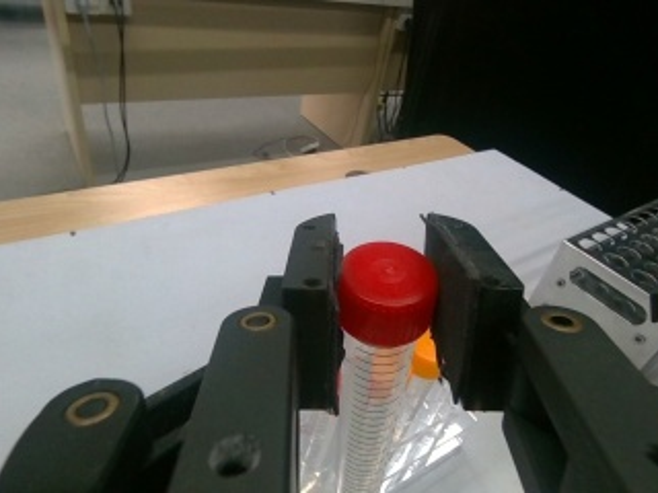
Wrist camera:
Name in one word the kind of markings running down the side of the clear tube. Lines
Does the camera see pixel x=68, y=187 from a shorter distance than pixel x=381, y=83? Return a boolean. true
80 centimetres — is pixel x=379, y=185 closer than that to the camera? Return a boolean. true
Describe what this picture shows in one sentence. A black robotic gripper holds a clear tube with a red cap above a white-topped table, with a metal rack to the right and a desk and cables in the background.
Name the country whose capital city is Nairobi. Kenya
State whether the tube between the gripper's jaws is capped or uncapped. The tube is capped.
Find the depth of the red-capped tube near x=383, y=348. 9.7 centimetres
